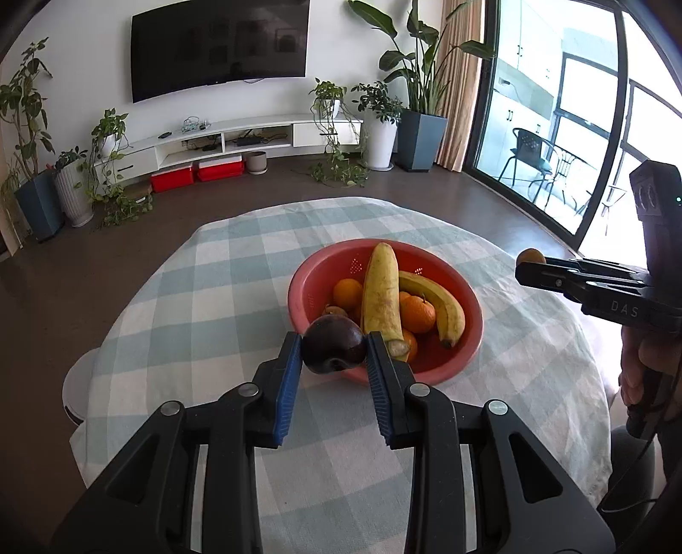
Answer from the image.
The dark purple plum near (x=335, y=348) to the kiwi near (x=531, y=256), how far?
Somewhere around 174 mm.

What distance is the kiwi near (x=531, y=256) from the camera at?
166 mm from the camera.

How much distance lies between the red bowl near (x=469, y=295) and the long yellow banana near (x=382, y=295), point to point?
Approximately 104 mm.

From where this photo was taken, how far away is the red bowl near (x=469, y=295)?
That's 259 mm.

Which object has the greater depth, the tabletop near (x=192, y=299) or the dark purple plum near (x=335, y=348)?
The more distant is the tabletop.

Say the depth of point (x=423, y=358).
That's 240 mm.

What's the depth to the long yellow banana near (x=382, y=295)?
Approximately 243 mm.

whats closer to the camera point (x=486, y=344) or point (x=400, y=157)
Closer: point (x=486, y=344)

